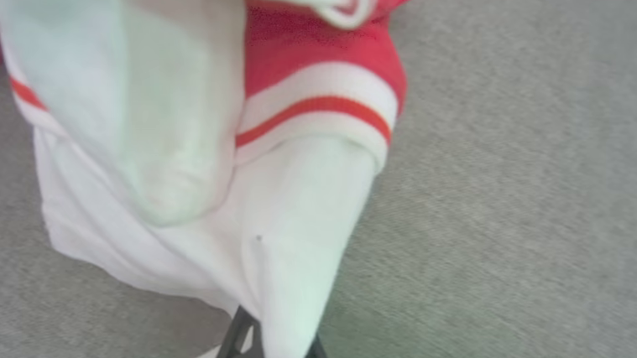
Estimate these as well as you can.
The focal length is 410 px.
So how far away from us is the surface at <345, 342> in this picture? 5.3 inches
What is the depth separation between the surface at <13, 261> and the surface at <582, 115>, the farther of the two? 2.3 inches
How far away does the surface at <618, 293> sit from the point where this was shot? 6.3 inches
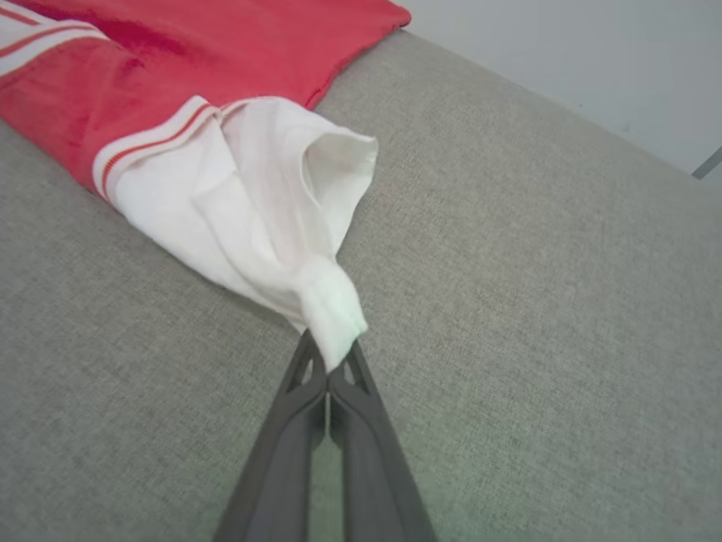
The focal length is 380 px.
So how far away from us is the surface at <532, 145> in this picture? 10.8 inches
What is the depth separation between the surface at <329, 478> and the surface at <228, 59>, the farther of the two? 3.0 inches
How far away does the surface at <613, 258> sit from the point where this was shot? 8.8 inches
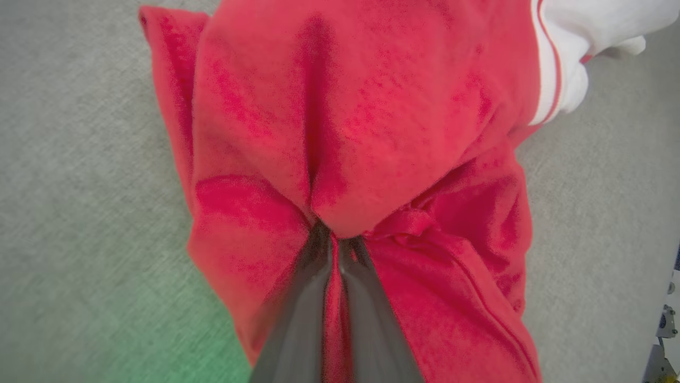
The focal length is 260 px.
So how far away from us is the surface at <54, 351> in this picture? 3.2 inches
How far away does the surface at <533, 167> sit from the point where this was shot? 4.9 inches
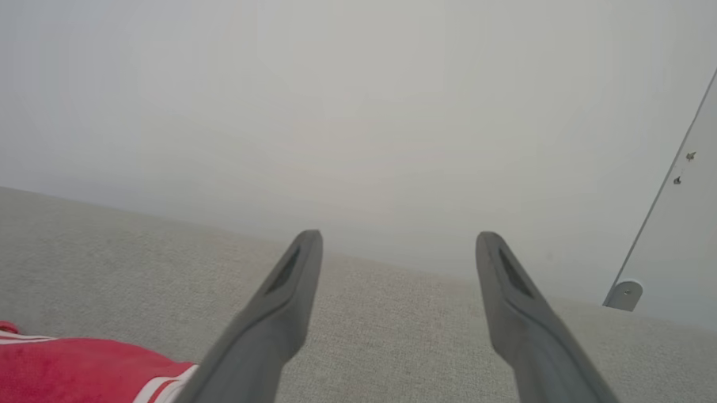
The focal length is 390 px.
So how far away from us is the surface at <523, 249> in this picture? 21.9 inches
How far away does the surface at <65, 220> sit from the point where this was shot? 18.2 inches
